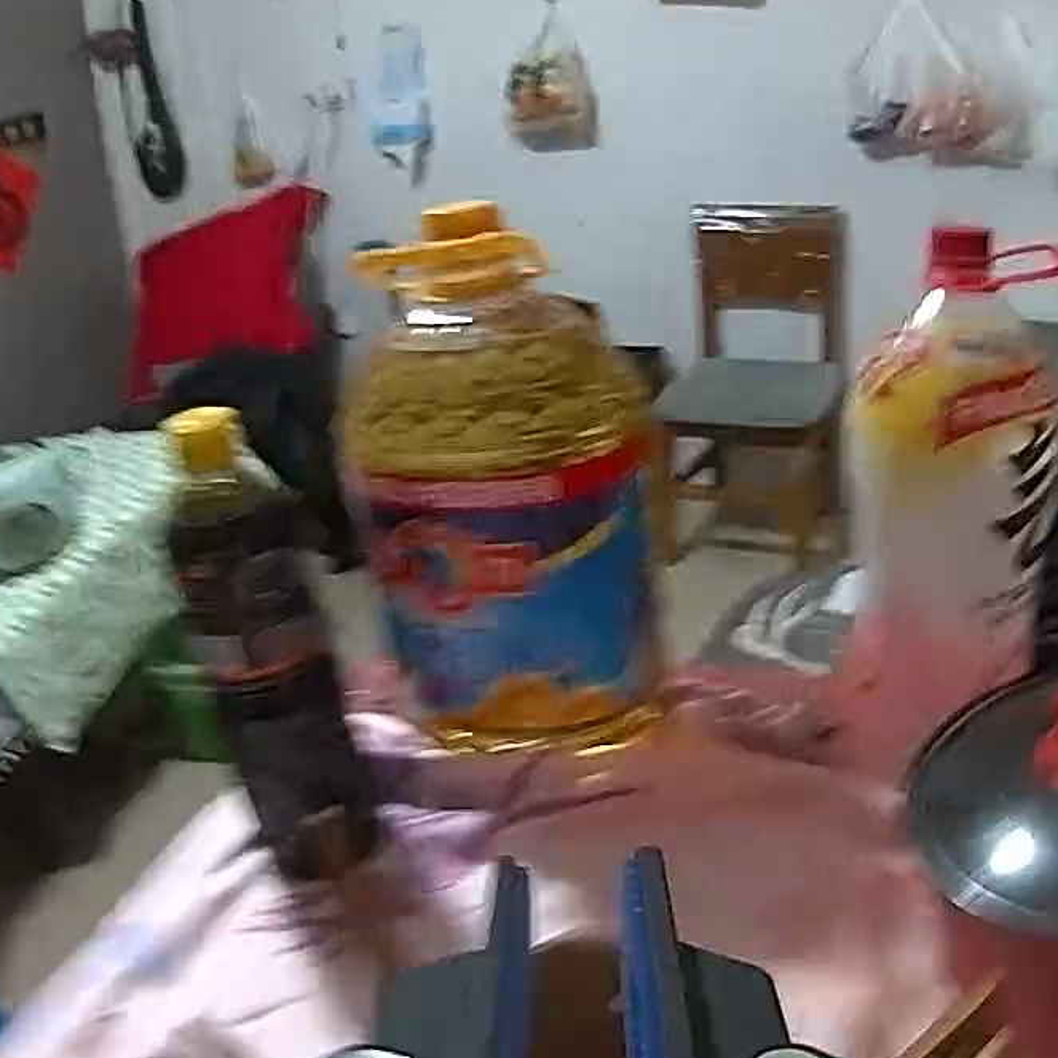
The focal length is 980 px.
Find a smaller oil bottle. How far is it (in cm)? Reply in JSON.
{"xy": [259, 640], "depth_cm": 47.0}
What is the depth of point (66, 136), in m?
2.466
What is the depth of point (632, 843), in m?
0.526
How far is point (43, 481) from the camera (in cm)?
152.1
